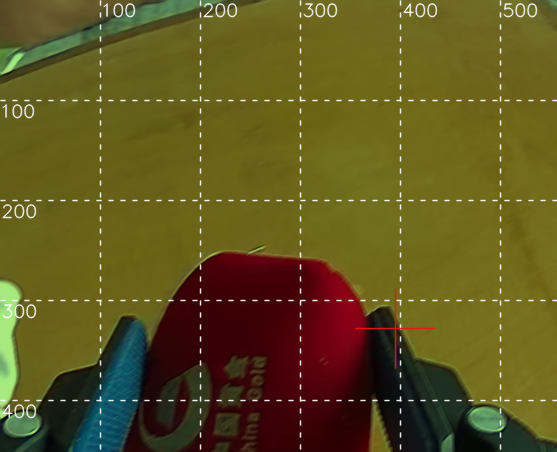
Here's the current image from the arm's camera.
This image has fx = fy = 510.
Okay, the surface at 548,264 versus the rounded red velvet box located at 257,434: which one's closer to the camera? The rounded red velvet box located at 257,434.
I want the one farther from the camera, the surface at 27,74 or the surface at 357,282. The surface at 27,74.
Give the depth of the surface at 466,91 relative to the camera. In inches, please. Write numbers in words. Twelve inches.
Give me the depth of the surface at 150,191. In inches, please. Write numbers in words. Twelve inches.
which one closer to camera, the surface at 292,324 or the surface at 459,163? The surface at 292,324.
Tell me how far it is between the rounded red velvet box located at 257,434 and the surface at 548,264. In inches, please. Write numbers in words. Seven inches.
